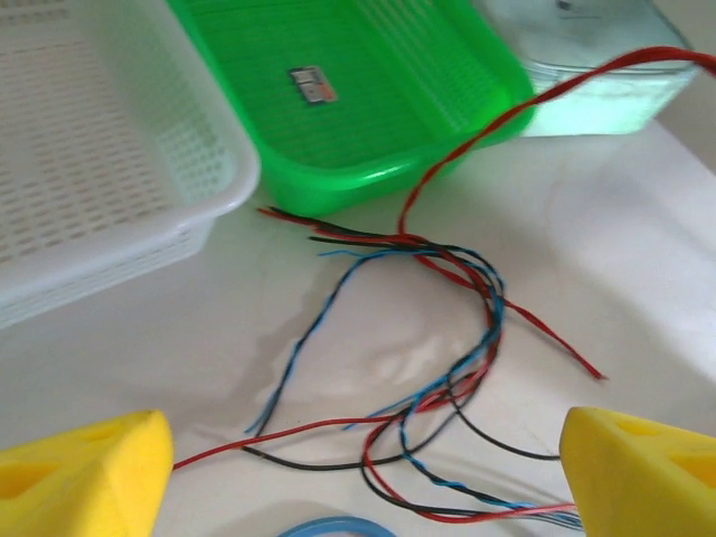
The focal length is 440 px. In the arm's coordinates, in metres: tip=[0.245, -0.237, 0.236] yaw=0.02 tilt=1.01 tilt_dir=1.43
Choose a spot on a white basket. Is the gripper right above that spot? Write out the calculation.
White basket: at (111, 262)
Spot straight below the gripper: (285, 499)
Gap right in the picture ~ -0.103 m
Gap up in the picture ~ 0.100 m
Picture right, in the arm's axes = (cos(yaw), sin(yaw)) = (cos(0.02), sin(0.02)) = (1.000, 0.020)
Picture up, in the arm's axes = (-sin(yaw), cos(yaw)) = (-0.020, 1.000)
Move = gap right * picture right + gap up * picture up = -0.103 * (1.000, 0.020) + 0.100 * (-0.020, 1.000) = (-0.105, 0.098) m
New position = tip + move = (0.245, -0.237) + (-0.105, 0.098) = (0.140, -0.139) m
Length of the move = sqrt((-0.105)**2 + 0.098**2) = 0.144 m
Lined up (within 0.02 m)? 0.144 >= 0.02, so no
